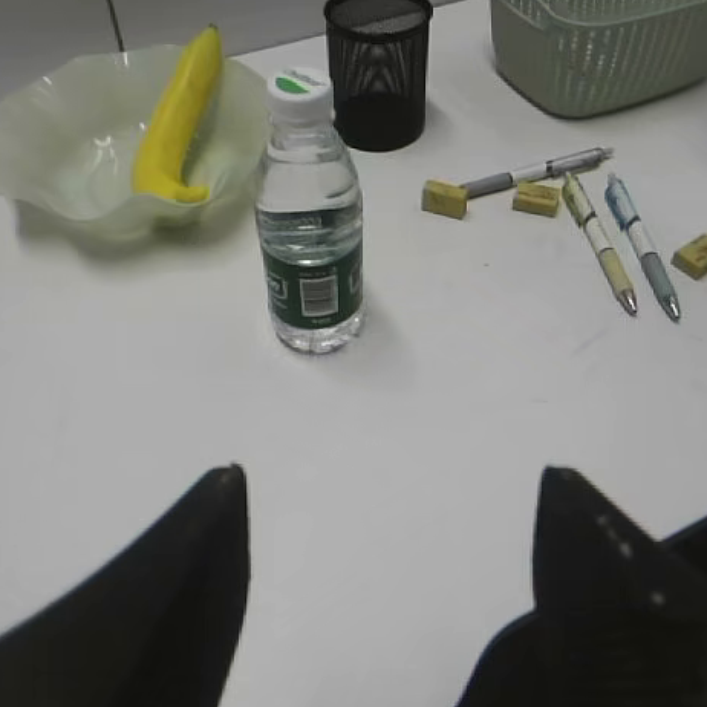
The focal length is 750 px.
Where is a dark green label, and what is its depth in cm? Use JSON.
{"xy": [312, 299], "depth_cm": 41.9}
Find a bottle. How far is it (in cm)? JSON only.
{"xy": [308, 204], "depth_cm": 37.9}
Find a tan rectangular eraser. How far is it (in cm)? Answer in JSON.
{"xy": [444, 199], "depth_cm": 53.7}
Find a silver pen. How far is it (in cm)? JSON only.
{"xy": [619, 199], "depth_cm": 54.5}
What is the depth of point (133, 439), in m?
0.423
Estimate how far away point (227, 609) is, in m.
0.106
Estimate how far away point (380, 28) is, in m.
0.592
